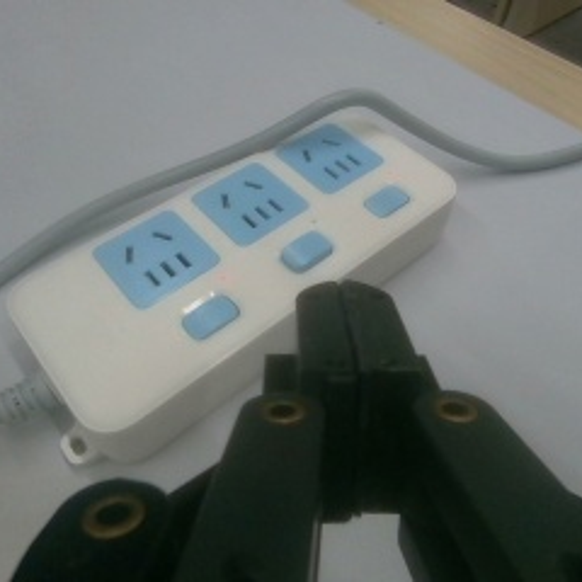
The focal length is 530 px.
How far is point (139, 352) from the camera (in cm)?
16.4
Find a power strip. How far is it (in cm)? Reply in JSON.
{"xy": [151, 316], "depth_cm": 17.2}
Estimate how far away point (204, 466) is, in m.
0.173
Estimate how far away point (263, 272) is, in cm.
18.4
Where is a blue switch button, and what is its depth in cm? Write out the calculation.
Position in the image: (217, 311)
Edge pixels: (187, 332), (231, 303)
Span in pixels = √((231 − 187)² + (332 − 303)²) = 53 px
Real span ≈ 1.7 cm
Depth = focal length × real span ÷ span in pixels = 530 × 1.7 ÷ 53 = 17.0 cm
